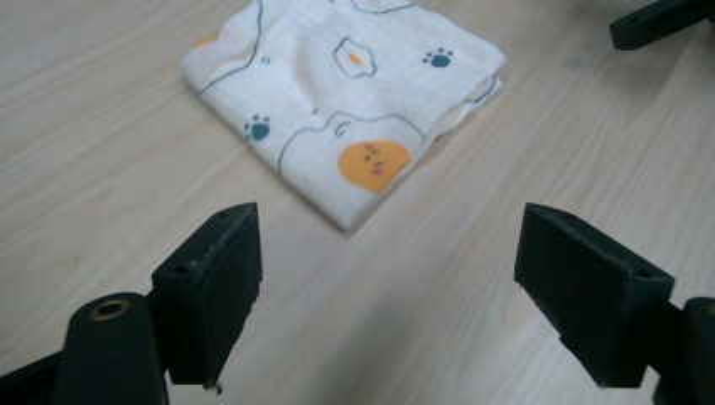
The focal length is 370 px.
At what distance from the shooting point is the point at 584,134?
0.21 m

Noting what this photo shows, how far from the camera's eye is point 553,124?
0.21 meters

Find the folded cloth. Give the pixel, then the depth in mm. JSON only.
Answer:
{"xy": [341, 97], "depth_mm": 204}

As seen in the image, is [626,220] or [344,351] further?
[626,220]

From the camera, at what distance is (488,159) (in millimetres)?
199

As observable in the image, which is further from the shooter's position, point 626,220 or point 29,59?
point 29,59

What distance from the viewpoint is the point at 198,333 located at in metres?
0.07

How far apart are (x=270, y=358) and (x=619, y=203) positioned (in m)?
0.19

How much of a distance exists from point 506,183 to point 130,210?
0.625ft

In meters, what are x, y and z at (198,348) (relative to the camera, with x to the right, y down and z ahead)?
(-0.029, 0.027, 0.067)

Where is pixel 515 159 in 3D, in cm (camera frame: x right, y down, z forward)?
(8.8, -2.3, 20.0)

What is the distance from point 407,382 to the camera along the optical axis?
0.14 meters

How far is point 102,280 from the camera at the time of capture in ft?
0.52

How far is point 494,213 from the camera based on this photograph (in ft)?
0.60

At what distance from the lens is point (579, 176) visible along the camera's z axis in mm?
195

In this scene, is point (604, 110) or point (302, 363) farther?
point (604, 110)

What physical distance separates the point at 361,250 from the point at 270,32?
0.14m

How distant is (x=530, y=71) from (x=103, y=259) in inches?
10.42
